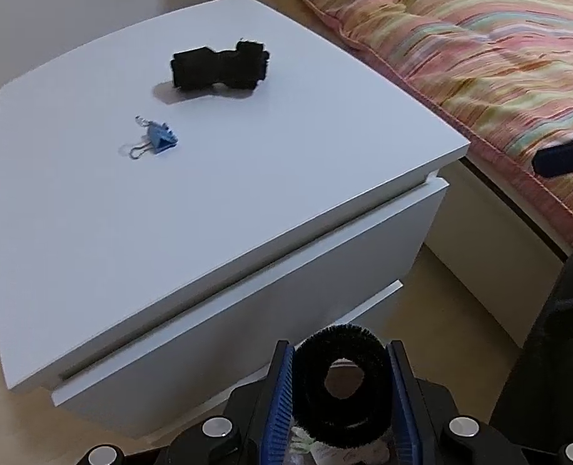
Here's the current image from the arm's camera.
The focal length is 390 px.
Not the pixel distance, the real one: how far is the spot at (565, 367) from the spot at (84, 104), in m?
0.482 metres

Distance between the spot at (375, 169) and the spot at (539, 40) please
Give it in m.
0.565 metres

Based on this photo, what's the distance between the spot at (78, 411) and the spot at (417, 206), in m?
0.300 metres

